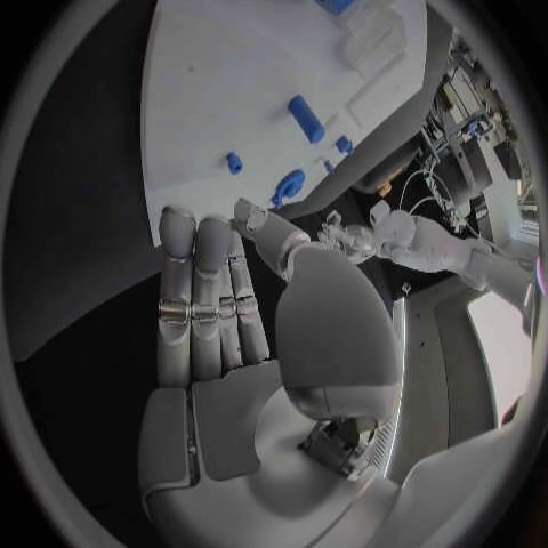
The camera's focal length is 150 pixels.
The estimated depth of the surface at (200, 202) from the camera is one hundred seventy-eight millimetres.
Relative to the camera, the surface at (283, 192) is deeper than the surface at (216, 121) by one hundred eighty-one millimetres.
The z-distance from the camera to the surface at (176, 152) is ninety-six millimetres.
